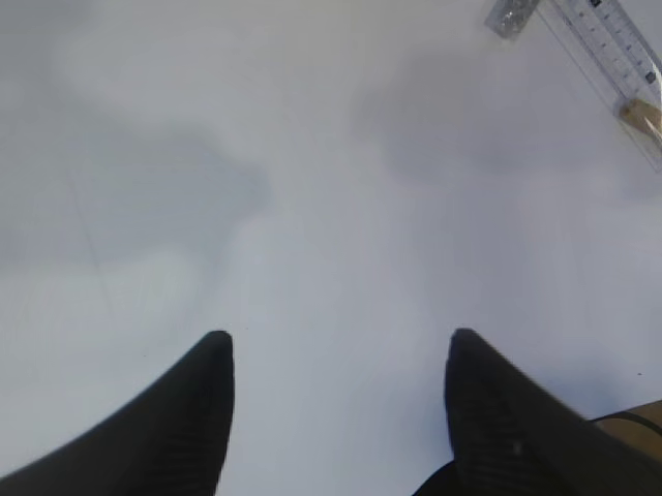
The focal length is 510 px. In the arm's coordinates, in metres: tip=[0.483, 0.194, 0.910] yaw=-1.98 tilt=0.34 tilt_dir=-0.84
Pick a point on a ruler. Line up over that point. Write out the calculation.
Ruler: at (594, 30)
Going straight down, the gripper lands at: (294, 273)
Offset right in the picture ≈ 0.164 m
Offset up in the picture ≈ 0.133 m
Picture right, in the arm's axes = (cos(yaw), sin(yaw)) = (cos(-1.98), sin(-1.98)) = (-0.398, -0.917)
Picture up, in the arm's axes = (-sin(yaw), cos(yaw)) = (0.917, -0.398)
Move = offset right × picture right + offset up × picture up = 0.164 × (-0.398, -0.917) + 0.133 × (0.917, -0.398) = (0.057, -0.203) m
New position = tip + move = (0.483, 0.194) + (0.057, -0.203) = (0.540, -0.009) m
Distance to move = √(0.057² + (-0.203)²) = 0.211 m
Already lined up (within 0.02 m)? 0.211 ≥ 0.02, so no
